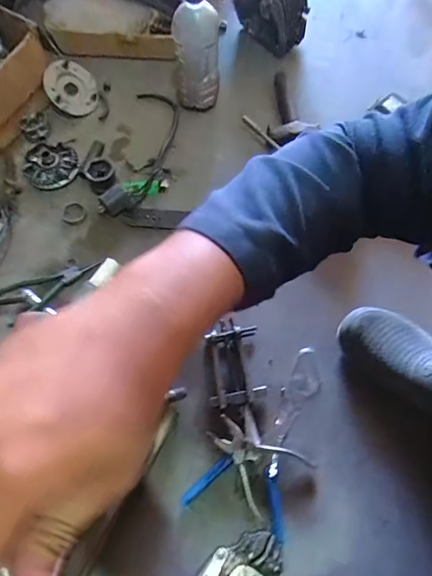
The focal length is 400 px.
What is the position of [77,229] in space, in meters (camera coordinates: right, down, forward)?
(-0.242, -0.103, 0.705)

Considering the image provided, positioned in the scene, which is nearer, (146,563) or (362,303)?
(146,563)

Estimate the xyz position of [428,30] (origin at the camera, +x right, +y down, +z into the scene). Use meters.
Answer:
(0.466, -0.567, 0.886)

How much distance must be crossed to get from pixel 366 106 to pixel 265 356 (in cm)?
76.5

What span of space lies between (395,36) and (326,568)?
1.013 meters

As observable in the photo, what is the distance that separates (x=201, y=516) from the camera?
54.1cm

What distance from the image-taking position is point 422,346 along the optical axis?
1.869 ft

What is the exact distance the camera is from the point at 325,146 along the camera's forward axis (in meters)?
0.286

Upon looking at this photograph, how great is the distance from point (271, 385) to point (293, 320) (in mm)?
112

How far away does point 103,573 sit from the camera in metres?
0.503

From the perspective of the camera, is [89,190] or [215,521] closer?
[215,521]

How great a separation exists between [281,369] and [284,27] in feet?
2.399

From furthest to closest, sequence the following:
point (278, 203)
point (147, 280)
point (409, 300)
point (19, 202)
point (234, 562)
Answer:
point (19, 202) > point (409, 300) > point (234, 562) > point (278, 203) > point (147, 280)

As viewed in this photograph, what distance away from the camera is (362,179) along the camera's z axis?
283 millimetres

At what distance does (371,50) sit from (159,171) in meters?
0.551

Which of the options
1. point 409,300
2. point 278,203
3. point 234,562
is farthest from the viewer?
point 409,300

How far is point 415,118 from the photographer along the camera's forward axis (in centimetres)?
26.3

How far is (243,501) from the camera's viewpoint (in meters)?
0.541

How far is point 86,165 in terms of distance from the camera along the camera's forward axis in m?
0.721

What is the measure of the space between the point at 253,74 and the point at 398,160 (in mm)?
876

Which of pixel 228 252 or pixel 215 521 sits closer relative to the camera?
pixel 228 252

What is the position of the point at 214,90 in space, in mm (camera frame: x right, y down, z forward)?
(-3, -384, 784)

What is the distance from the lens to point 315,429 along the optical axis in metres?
0.572
